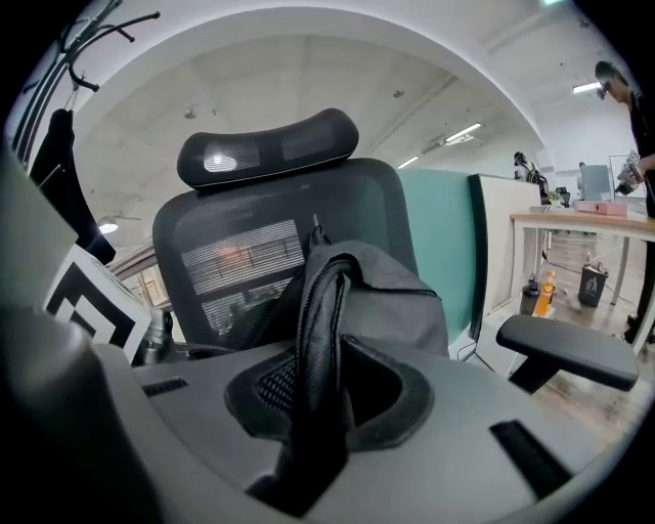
lens-to-point (335,201) distance	29 centimeters.
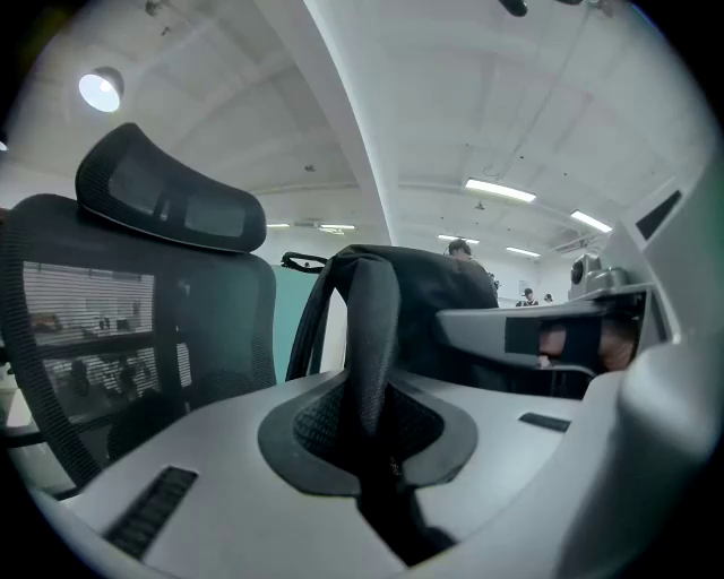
lens-to-strap seen at (370,334) distance	10 centimeters.
